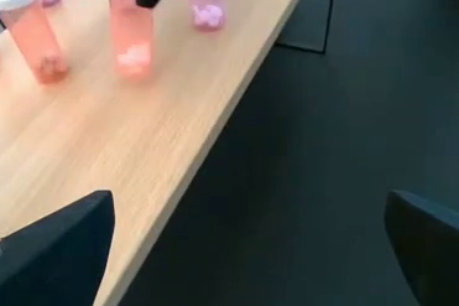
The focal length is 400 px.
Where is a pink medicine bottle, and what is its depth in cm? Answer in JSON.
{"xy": [131, 36], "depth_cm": 21.8}
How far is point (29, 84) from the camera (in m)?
0.257
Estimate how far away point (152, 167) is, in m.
0.202
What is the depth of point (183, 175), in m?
0.199
